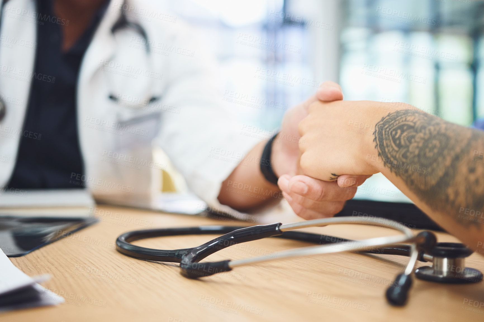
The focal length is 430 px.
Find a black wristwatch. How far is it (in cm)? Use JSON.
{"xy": [268, 162], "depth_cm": 43.7}
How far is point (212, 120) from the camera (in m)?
0.576
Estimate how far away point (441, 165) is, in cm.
22.8
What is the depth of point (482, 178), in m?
0.214
